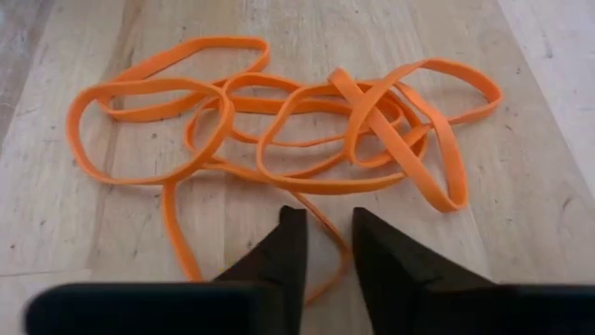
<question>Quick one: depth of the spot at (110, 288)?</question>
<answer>Roughly 3.5 centimetres.</answer>
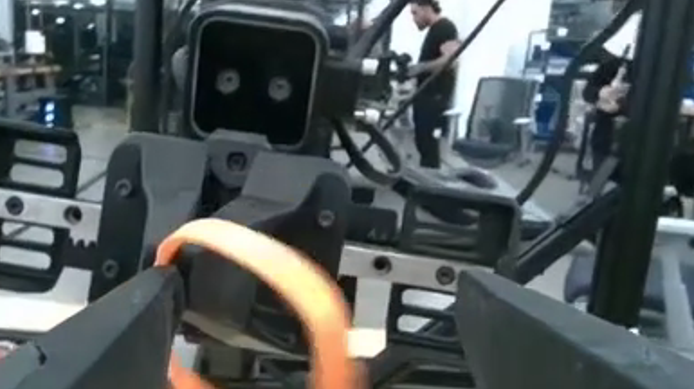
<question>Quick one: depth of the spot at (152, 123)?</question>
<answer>Roughly 98.4 centimetres.</answer>
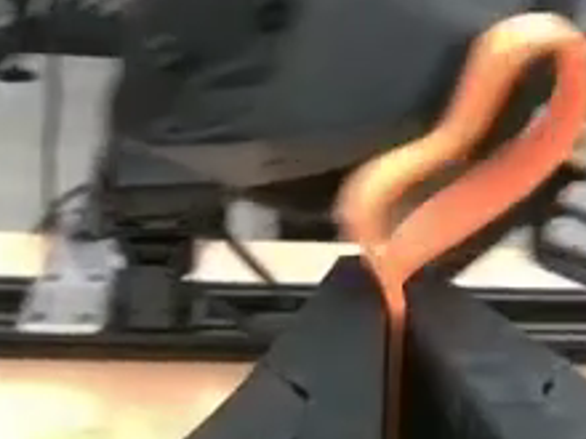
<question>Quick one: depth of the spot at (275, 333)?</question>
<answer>Roughly 57.1 centimetres.</answer>
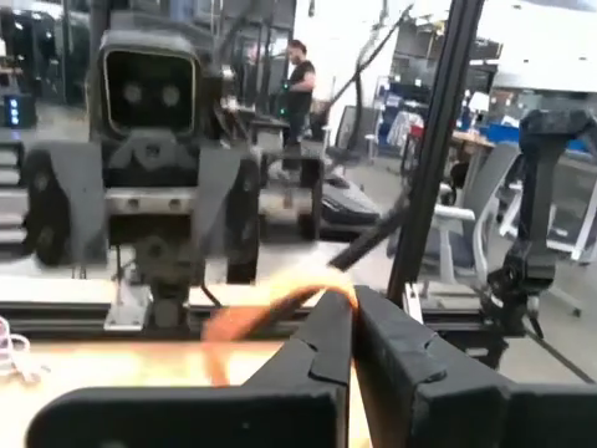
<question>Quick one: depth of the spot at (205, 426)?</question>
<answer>Roughly 3.5 centimetres.</answer>
